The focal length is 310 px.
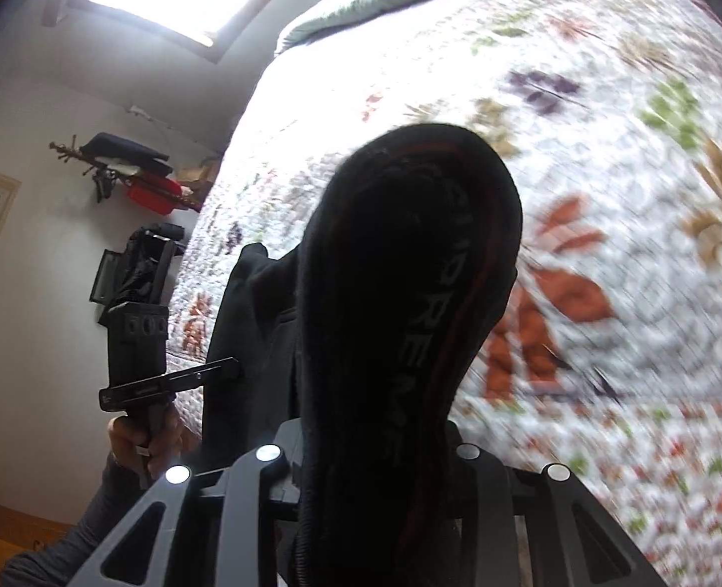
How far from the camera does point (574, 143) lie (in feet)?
0.566

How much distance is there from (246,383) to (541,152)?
0.308 m

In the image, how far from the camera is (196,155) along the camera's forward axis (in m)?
2.443

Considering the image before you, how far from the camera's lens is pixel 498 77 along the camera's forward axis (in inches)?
9.71

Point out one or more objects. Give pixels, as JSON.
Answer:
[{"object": "waistband", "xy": [446, 295]}]

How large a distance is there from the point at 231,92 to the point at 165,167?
0.830 m

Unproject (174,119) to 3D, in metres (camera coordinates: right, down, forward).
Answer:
(-1.702, -1.633, 2.105)

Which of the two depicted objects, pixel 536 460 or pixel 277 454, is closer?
pixel 277 454

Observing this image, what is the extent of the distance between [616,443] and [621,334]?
0.209 ft

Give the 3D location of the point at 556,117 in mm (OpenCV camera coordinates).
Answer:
(162, -153, 189)

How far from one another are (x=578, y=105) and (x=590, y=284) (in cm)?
16.5

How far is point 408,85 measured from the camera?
0.367 metres

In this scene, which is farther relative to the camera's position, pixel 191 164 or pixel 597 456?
pixel 191 164

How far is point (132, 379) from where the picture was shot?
221mm

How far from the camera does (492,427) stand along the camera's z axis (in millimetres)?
174

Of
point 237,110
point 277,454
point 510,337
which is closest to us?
point 277,454

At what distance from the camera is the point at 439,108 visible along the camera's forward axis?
29.7 cm

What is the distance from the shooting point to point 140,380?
22.5 cm
